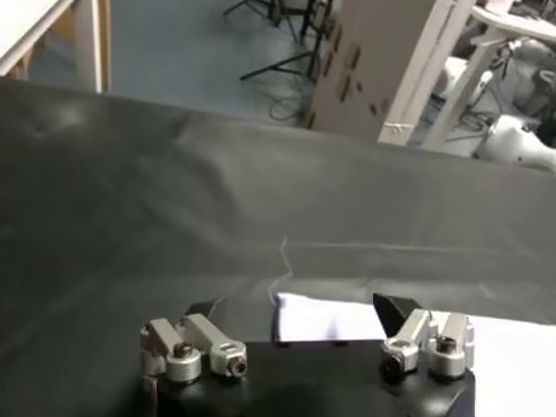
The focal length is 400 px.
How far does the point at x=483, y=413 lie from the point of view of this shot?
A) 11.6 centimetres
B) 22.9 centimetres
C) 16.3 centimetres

B

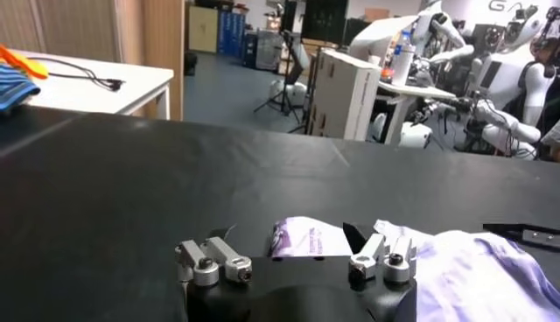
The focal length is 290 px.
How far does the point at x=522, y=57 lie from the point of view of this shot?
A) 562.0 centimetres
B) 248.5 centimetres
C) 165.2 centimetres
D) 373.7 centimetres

C

